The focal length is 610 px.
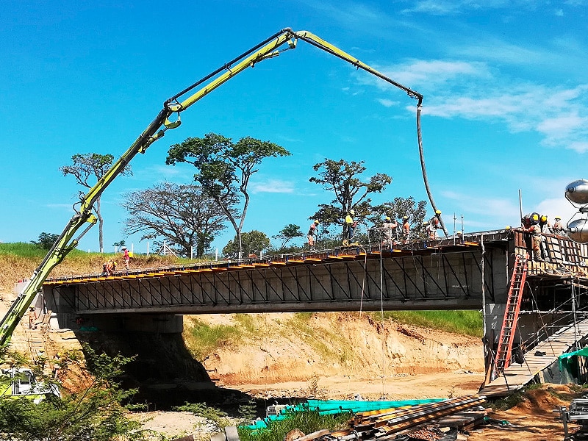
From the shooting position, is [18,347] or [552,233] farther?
[18,347]

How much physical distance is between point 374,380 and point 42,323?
88.2ft

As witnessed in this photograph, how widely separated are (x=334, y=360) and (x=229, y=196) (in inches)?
933

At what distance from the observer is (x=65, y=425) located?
1337 cm

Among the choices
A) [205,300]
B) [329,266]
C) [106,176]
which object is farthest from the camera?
[205,300]

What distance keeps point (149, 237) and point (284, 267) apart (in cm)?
4624

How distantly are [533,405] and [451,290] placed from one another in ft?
29.3

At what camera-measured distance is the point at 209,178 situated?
218 feet

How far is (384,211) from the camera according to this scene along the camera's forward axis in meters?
71.3

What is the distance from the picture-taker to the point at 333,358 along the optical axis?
54125 millimetres

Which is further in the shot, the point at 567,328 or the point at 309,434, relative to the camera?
the point at 567,328

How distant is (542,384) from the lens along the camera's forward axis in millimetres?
20484

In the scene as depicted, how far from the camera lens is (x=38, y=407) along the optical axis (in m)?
14.5

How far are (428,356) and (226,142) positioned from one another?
30764 mm

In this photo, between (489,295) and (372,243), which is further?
(372,243)

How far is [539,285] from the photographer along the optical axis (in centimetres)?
2747

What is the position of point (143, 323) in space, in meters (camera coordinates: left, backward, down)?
(11.73, -47.38, 8.06)

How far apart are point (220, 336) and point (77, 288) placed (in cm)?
1276

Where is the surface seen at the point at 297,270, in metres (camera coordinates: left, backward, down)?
(-0.17, -31.70, 2.59)

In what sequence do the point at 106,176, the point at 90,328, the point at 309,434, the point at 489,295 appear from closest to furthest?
the point at 309,434 < the point at 106,176 < the point at 489,295 < the point at 90,328

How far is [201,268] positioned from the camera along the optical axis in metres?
34.5

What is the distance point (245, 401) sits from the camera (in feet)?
131

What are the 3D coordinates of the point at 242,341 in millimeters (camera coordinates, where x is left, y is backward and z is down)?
(4330, -51469, 10249)
